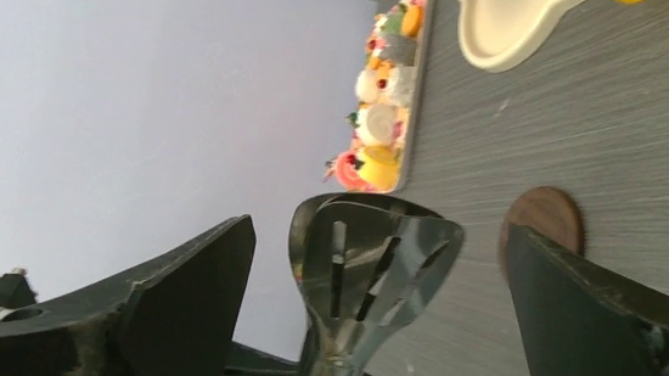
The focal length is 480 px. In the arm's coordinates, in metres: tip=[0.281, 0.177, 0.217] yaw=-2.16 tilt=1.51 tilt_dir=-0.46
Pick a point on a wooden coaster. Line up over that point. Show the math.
Wooden coaster: pixel (547, 209)
Going straight down, the gripper lands at: (377, 233)
Gap right in the image ≈ -0.112 m, after correcting for the viewing angle (in raw pixels, the point is right of the landing spot)
Gap up in the image ≈ 0.105 m
Image right, in the arm's axes = (cos(yaw), sin(yaw)) = (cos(-2.16), sin(-2.16)) = (-0.556, -0.831)
Image up, in the arm's axes = (-sin(yaw), cos(yaw)) = (0.831, -0.556)
Move = gap right · image right + gap up · image up = -0.112 · (-0.556, -0.831) + 0.105 · (0.831, -0.556) = (0.150, 0.035) m
Goal = tip + move = (0.281, 0.177) + (0.150, 0.035) = (0.431, 0.212) m
Length of the move = √(0.150² + 0.035²) = 0.154 m
Already lined up (within 0.02 m)? 0.154 ≥ 0.02, so no
